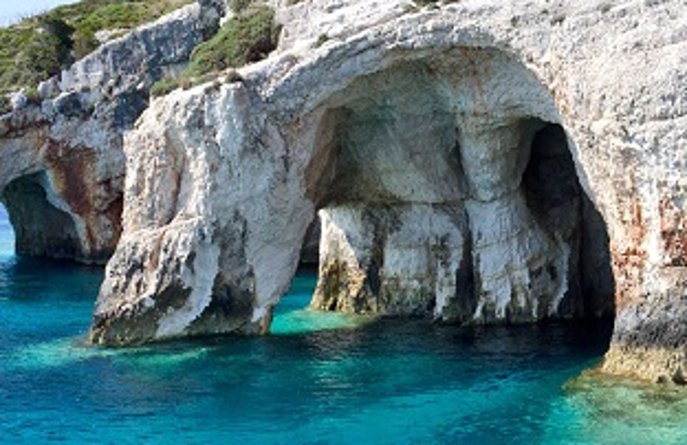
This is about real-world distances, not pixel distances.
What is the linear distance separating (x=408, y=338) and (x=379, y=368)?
4.96 m

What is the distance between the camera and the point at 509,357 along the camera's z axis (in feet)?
97.5

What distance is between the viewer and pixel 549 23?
2783 centimetres

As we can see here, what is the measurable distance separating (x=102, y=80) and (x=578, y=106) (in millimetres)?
35396

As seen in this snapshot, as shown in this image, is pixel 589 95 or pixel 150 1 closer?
pixel 589 95

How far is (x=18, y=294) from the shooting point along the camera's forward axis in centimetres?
4718

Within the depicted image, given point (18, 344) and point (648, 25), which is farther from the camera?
point (18, 344)

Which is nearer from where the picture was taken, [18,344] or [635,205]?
[635,205]

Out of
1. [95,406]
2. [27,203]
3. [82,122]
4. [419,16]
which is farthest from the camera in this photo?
[27,203]

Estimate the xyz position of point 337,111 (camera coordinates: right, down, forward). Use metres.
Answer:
(-0.20, -3.75, 34.37)

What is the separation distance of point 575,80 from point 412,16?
5713mm

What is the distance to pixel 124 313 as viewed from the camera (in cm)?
3205

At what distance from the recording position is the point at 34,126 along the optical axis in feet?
183

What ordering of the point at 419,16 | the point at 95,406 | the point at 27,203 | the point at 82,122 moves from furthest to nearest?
the point at 27,203
the point at 82,122
the point at 419,16
the point at 95,406

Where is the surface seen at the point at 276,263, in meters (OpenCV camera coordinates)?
(-2.21, 1.33, 33.32)

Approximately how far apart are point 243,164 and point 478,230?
348 inches

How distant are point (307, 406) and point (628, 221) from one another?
30.5 ft

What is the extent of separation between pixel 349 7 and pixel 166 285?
10655mm

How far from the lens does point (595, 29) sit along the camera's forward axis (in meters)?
26.9

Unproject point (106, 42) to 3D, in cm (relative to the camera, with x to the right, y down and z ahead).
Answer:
(-1323, -1002, 5636)

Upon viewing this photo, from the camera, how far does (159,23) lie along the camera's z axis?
54.2 m

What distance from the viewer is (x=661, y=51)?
25.3m

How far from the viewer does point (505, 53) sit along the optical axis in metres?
29.2
